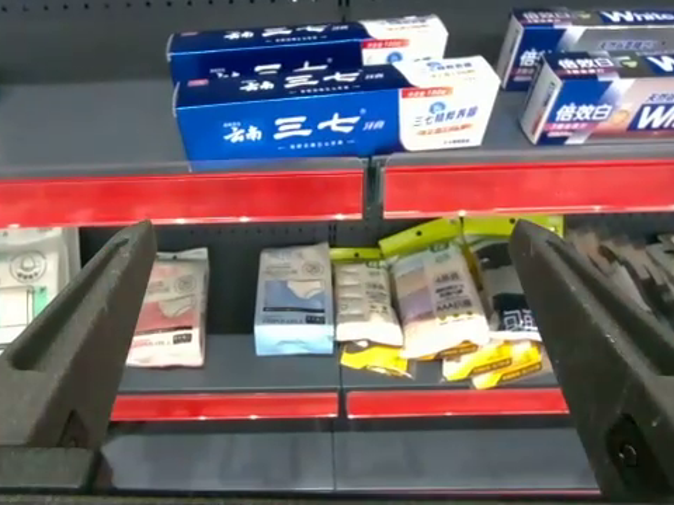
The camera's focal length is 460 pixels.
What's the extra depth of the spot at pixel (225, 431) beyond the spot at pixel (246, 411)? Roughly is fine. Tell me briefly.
Approximately 30cm.
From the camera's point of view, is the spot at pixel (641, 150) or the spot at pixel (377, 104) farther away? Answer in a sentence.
The farther one is the spot at pixel (641, 150).
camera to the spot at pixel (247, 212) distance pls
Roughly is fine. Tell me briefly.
33cm or so.
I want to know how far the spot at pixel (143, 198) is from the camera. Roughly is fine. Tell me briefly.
32cm or so.
